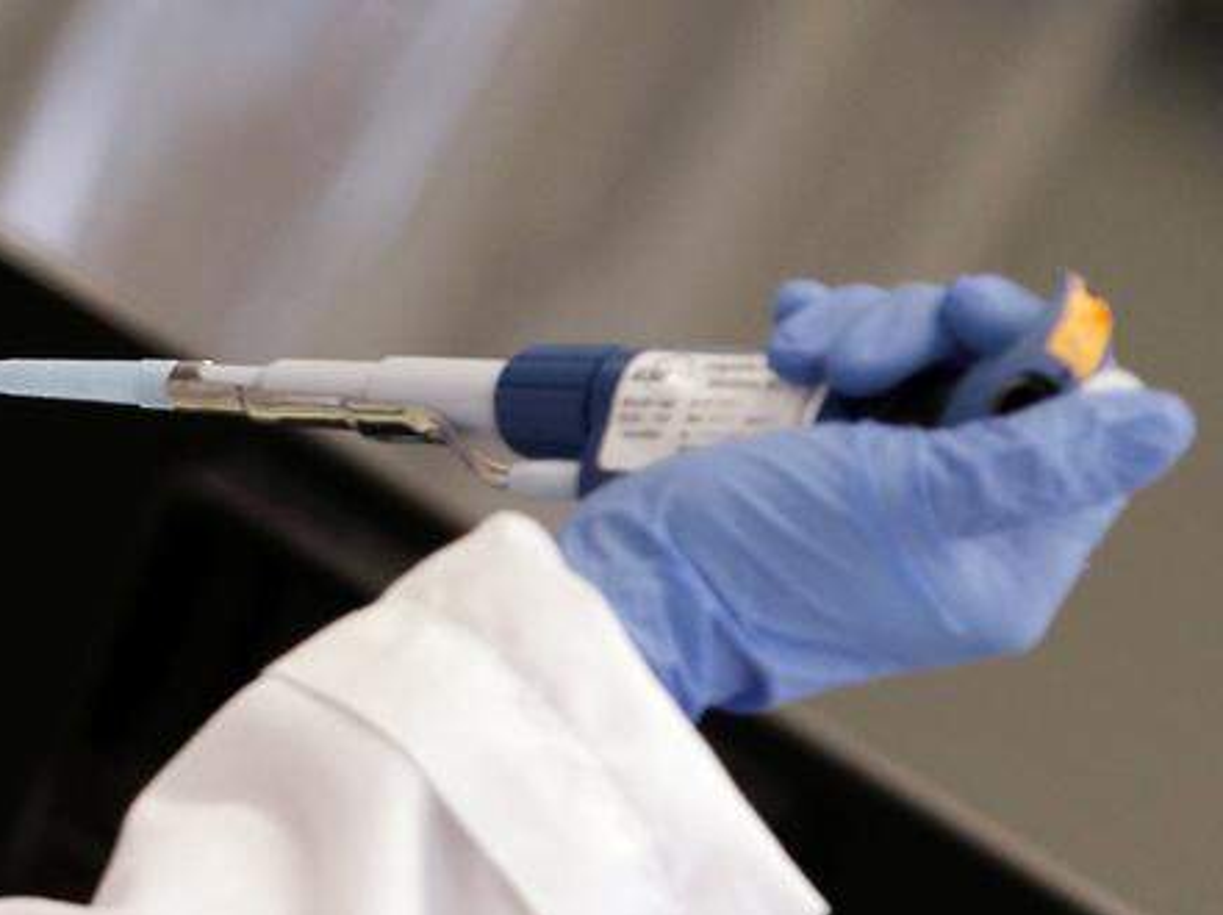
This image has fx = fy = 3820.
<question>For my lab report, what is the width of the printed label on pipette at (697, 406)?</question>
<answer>2.0 cm.</answer>
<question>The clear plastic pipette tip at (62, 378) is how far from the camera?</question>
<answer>97.0 cm.</answer>
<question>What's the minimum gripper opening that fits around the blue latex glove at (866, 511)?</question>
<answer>8.4 cm.</answer>
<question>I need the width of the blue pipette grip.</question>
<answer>4.1 cm.</answer>
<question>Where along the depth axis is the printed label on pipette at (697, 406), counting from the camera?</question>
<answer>81.7 cm.</answer>
